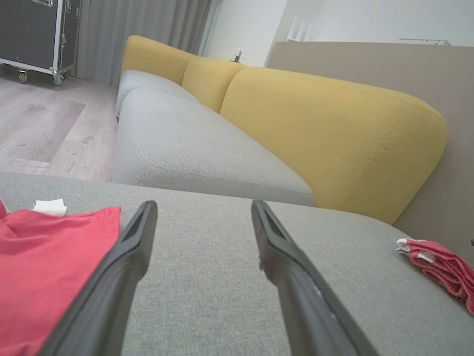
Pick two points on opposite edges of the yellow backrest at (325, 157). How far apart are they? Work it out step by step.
Actual size ≈ 41.9 cm
Edge pixels: (316, 200), (343, 81)
Size in pixels = √((343 − 316)² + (200 − 81)²) = 122 px
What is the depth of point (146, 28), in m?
2.947
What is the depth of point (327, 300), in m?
0.063
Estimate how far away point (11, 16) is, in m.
1.746
